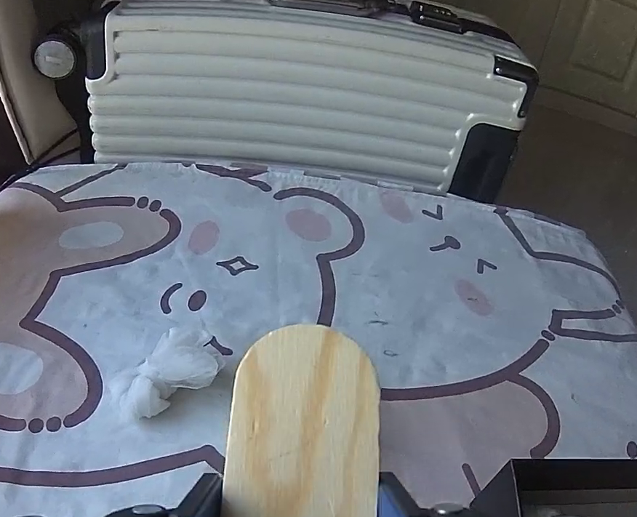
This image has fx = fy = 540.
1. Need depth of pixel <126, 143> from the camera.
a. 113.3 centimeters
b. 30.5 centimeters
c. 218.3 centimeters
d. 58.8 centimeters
d. 58.8 centimeters
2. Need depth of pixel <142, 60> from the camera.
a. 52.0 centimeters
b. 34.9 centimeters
a. 52.0 centimeters
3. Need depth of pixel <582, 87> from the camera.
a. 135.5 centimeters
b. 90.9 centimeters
a. 135.5 centimeters
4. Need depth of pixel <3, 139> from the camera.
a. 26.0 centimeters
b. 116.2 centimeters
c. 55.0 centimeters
c. 55.0 centimeters
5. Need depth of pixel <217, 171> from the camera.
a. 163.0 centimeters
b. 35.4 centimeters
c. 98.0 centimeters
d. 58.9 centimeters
d. 58.9 centimeters
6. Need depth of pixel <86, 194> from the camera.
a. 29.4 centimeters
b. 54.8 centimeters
b. 54.8 centimeters
